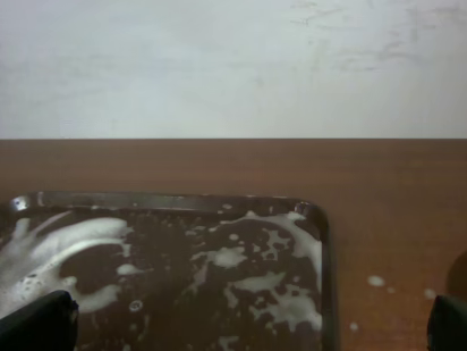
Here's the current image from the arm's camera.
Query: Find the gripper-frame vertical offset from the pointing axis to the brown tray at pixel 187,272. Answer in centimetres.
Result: It's 15.8 cm down.
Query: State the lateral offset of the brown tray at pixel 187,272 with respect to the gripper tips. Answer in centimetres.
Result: Best guess: 6.2 cm to the left.
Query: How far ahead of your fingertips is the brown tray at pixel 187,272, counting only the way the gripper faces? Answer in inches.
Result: 8.3 in forward.
